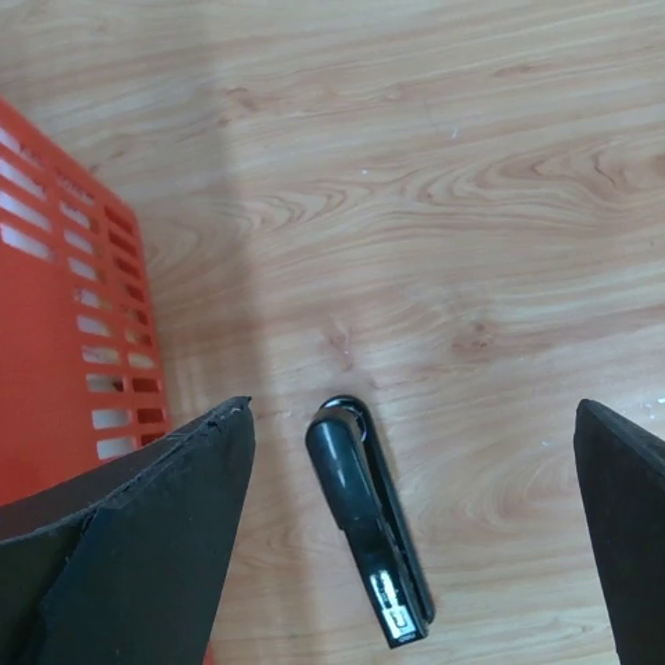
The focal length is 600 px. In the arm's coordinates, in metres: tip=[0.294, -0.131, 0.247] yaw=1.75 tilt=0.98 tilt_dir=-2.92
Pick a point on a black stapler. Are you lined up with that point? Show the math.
Black stapler: at (344, 446)
Spot straight below the gripper: (435, 399)
Error right in the picture ≈ -0.047 m
Error up in the picture ≈ -0.026 m
Picture right, in the arm's axes = (cos(yaw), sin(yaw)) = (cos(1.75), sin(1.75)) = (-0.178, 0.984)
Picture up, in the arm's axes = (-sin(yaw), cos(yaw)) = (-0.984, -0.178)
Move = error right × picture right + error up × picture up = -0.047 × (-0.178, 0.984) + (-0.026) × (-0.984, -0.178) = (0.034, -0.042) m
New position = tip + move = (0.294, -0.131) + (0.034, -0.042) = (0.328, -0.173) m
Distance to move = √(0.034² + (-0.042)²) = 0.054 m
Lined up (within 0.02 m)? 0.054 ≥ 0.02, so no
